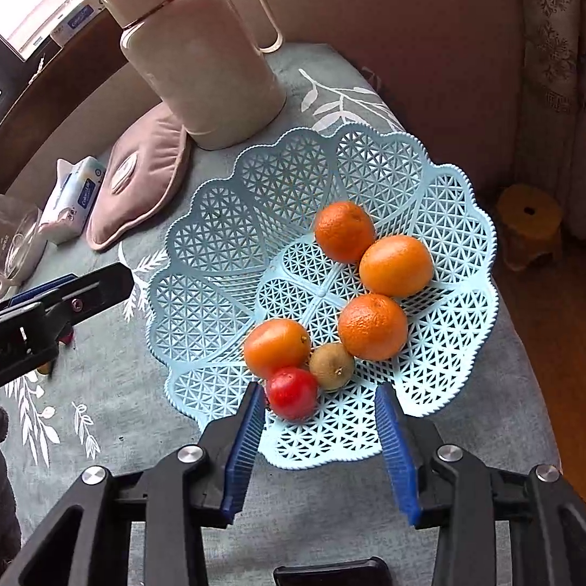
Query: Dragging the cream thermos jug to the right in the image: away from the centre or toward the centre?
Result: Toward the centre.
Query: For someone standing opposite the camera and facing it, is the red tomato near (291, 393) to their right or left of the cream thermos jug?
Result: Left.
